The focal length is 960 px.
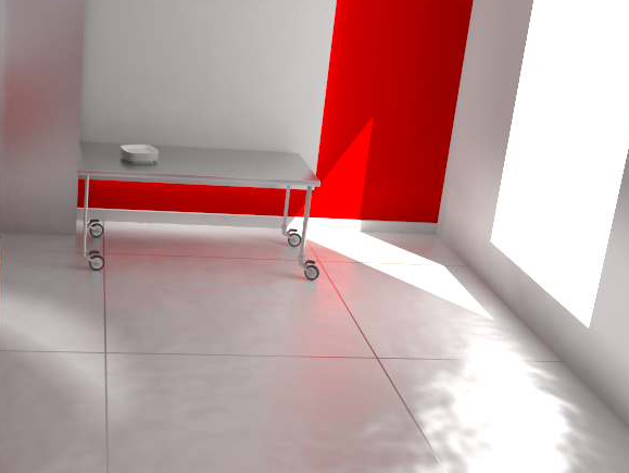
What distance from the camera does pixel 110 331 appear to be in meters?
5.33

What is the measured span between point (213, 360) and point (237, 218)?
229 cm

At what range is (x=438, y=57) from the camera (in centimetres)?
723

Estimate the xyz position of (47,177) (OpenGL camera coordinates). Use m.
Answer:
(-1.84, 0.40, -6.53)

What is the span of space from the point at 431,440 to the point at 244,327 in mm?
1418

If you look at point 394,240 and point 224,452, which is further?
point 394,240

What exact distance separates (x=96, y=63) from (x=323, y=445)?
3250 millimetres

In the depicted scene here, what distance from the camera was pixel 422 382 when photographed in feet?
17.1

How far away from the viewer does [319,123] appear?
22.6 ft

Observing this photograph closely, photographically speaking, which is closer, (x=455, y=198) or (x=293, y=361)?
(x=293, y=361)

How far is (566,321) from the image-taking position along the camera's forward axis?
565 centimetres

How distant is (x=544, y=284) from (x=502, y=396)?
1.08 metres

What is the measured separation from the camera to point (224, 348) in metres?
5.30

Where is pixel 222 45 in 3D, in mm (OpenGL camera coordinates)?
(-633, 1311, -6551)

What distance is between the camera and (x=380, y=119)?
23.9 ft

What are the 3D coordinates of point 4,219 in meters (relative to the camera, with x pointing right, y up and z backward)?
(-2.15, 0.12, -6.56)

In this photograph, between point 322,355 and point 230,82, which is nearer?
point 322,355

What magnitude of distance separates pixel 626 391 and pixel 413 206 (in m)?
2.86

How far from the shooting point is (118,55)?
6.42 meters

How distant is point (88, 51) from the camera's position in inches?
251

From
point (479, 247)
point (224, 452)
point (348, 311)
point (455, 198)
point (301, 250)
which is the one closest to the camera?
point (224, 452)

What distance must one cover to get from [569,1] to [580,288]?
5.99 ft

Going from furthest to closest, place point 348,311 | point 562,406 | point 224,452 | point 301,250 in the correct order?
point 301,250 > point 348,311 > point 562,406 > point 224,452
